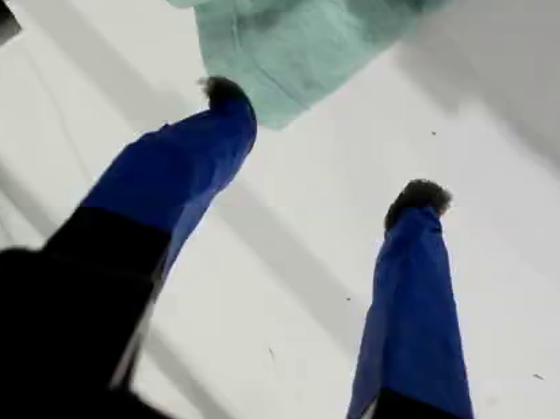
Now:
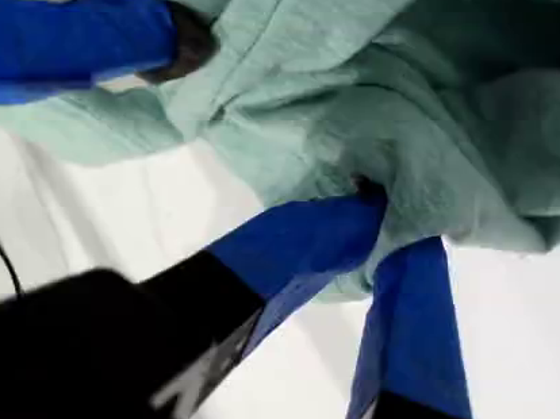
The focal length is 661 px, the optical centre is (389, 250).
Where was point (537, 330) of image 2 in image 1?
[471, 157]
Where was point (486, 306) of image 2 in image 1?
[418, 144]
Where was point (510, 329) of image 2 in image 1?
[445, 163]
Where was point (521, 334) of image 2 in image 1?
[456, 166]
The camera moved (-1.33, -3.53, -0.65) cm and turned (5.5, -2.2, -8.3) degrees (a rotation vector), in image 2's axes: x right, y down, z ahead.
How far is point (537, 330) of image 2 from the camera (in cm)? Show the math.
Same point in image 1: (471, 157)
Lens distortion: small
Corrected for the turn = (471, 157) rotated by (-5.5, 2.2, 8.3) degrees = (504, 235)
Disparity in y = 235 − 330 = -95 px
Pixels from centre = 235 − 250 = -15 px
Depth = (focal length × move down − pixels from centre × move ahead) ÷ disparity = (661 × (-3.53) − (-15) × (-0.65)) ÷ (-95) = (-2333.33 − 9.75) ÷ (-95) = -2343.08 ÷ (-95) = 24.7 cm
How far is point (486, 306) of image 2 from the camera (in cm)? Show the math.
Same point in image 1: (418, 144)
Lens distortion: small
Corrected for the turn = (418, 144) rotated by (-5.5, 2.2, 8.3) degrees = (453, 215)
Disparity in y = 215 − 306 = -91 px
Pixels from centre = 215 − 250 = -35 px
Depth = (focal length × move down − pixels from centre × move ahead) ÷ disparity = (661 × (-3.53) − (-35) × (-0.65)) ÷ (-91) = (-2333.33 − 22.75) ÷ (-91) = -2356.08 ÷ (-91) = 25.9 cm
